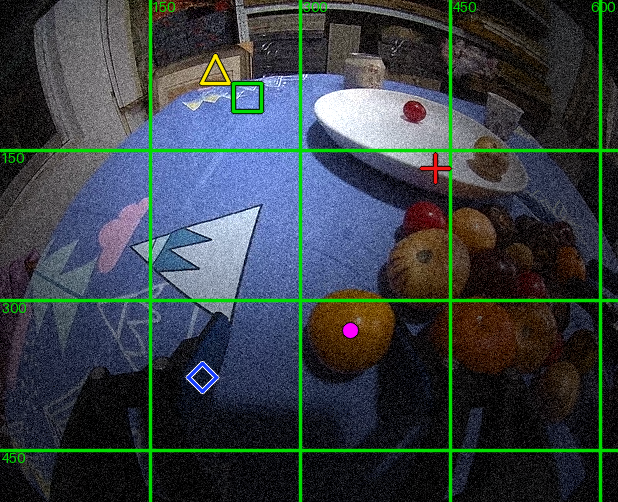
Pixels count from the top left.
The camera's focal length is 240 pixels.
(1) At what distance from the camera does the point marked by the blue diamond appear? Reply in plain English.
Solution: 7.5 cm, roughly.
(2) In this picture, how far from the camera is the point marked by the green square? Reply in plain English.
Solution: Looks like 35.6 cm.
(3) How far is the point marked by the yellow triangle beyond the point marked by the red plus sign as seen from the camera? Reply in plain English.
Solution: 69.1 cm, approximately.
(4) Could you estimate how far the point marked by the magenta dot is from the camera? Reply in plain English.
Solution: Roughly 8.6 cm from the viewpoint.
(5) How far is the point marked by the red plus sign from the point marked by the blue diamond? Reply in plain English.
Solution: Roughly 24.3 cm in a straight line.
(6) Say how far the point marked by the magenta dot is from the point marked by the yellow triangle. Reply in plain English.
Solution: Looks like 136.1 cm.
